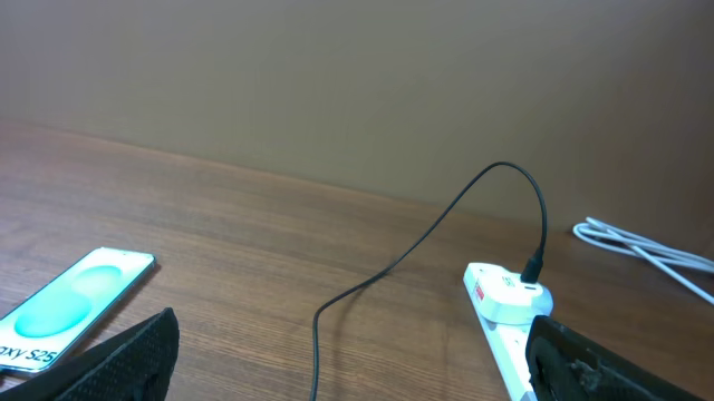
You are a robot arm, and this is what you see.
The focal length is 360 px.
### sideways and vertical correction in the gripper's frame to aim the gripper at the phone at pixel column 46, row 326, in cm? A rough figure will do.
Move 24 centimetres left and 14 centimetres down.

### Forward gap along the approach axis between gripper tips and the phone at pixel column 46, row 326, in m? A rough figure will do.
0.14 metres from the fingertips.

